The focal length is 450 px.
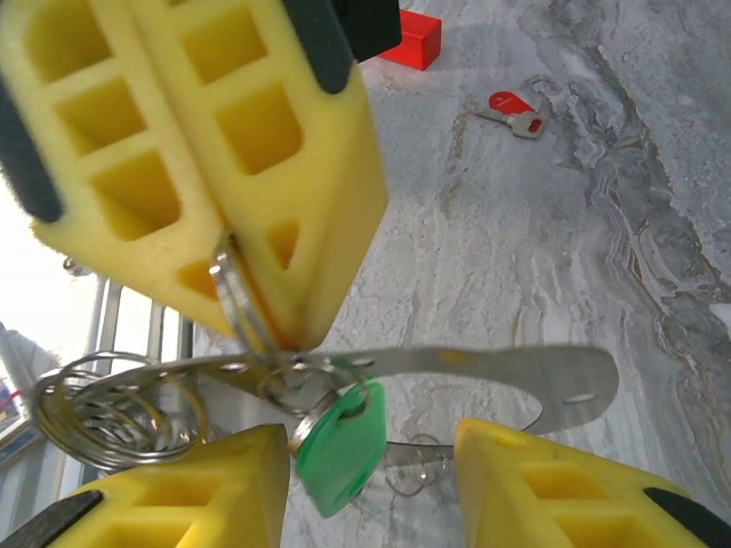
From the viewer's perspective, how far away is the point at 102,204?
6.1 cm

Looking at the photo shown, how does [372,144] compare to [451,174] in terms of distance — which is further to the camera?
[451,174]

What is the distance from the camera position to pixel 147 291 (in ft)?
0.202

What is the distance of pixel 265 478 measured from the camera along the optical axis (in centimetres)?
7.6

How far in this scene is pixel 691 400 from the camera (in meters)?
0.215

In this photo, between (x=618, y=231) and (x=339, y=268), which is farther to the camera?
(x=618, y=231)

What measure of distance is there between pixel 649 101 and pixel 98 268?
15.06 inches

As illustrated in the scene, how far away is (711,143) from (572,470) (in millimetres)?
326

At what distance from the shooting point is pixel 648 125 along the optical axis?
0.313 m

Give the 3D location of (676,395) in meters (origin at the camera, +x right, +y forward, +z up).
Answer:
(0.152, 0.216, -0.059)

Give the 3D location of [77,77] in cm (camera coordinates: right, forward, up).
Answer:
(-3.9, 6.0, 2.7)

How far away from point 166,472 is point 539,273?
23.3 centimetres

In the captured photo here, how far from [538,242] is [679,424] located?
0.387ft

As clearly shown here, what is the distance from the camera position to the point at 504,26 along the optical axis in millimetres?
392

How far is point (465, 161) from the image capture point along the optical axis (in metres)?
0.312

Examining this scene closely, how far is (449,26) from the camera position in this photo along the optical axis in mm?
401

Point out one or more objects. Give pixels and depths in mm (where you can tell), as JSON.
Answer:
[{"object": "red key", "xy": [508, 109], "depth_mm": 331}, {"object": "green key", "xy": [340, 438]}]

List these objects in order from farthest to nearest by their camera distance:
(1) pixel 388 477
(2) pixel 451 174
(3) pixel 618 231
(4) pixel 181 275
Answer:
(2) pixel 451 174 > (3) pixel 618 231 > (1) pixel 388 477 > (4) pixel 181 275
